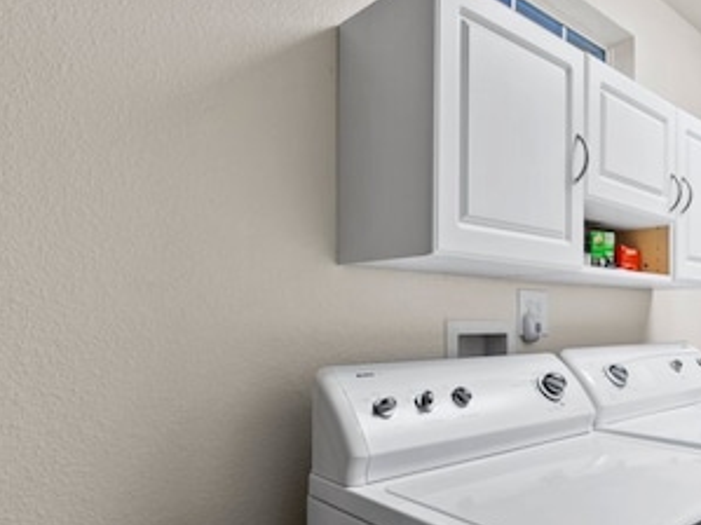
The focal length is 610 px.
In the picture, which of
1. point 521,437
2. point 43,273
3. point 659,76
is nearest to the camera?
point 43,273

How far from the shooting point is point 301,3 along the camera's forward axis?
1.33 m

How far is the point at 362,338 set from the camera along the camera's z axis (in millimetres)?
1334

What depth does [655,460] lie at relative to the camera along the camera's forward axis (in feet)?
3.50

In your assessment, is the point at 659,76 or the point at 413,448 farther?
the point at 659,76

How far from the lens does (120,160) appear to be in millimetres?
1111

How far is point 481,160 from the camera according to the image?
116 cm

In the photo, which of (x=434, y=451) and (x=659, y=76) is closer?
(x=434, y=451)

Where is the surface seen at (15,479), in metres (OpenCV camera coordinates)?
(-0.46, 0.32, 0.99)

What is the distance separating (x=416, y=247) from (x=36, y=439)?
2.13 feet

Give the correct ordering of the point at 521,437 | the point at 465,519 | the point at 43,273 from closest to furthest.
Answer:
the point at 465,519 → the point at 43,273 → the point at 521,437

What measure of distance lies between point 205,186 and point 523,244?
61 centimetres

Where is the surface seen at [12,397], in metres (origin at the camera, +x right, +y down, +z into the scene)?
(-0.46, 0.20, 1.00)

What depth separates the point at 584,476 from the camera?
997mm

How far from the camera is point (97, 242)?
1.08m

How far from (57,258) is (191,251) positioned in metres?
0.20

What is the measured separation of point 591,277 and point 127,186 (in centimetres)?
113

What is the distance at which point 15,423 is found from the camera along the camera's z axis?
1.00 m

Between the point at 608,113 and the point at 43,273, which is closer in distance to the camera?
the point at 43,273

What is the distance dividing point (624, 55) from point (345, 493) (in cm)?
186

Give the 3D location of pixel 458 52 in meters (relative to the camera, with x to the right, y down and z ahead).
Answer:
(0.21, -0.39, 1.15)

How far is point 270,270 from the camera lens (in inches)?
48.8

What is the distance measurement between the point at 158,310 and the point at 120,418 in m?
0.18
